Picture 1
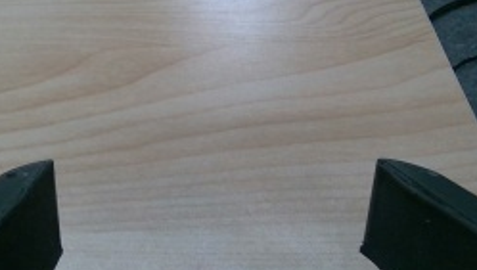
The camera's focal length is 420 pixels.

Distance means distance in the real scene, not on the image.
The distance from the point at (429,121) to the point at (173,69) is 10 cm.
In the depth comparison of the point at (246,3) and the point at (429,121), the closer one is the point at (429,121).
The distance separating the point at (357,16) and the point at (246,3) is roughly 5 cm.
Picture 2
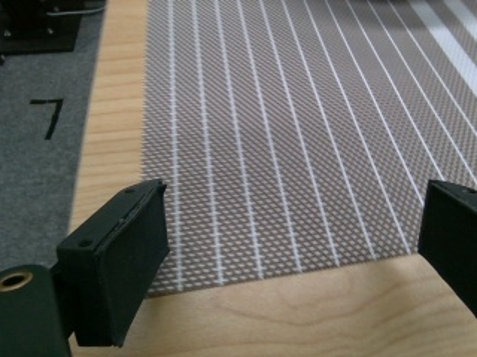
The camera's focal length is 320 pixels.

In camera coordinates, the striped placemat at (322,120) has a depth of 14 cm.
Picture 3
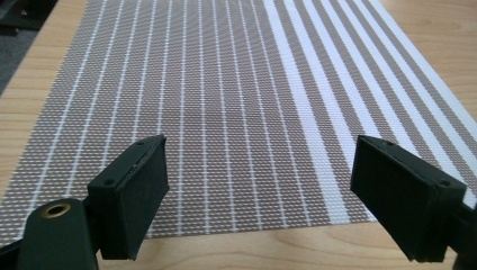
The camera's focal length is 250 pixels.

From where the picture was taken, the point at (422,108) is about 19 cm away.
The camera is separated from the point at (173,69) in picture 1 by 17 cm.
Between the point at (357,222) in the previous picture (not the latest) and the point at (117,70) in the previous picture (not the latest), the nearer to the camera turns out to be the point at (357,222) in the previous picture (not the latest).
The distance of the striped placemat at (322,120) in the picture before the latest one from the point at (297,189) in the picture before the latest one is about 4 cm.
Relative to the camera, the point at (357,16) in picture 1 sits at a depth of 20 cm.
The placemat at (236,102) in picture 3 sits 16 cm from the camera.
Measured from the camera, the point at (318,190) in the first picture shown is 14 cm away.
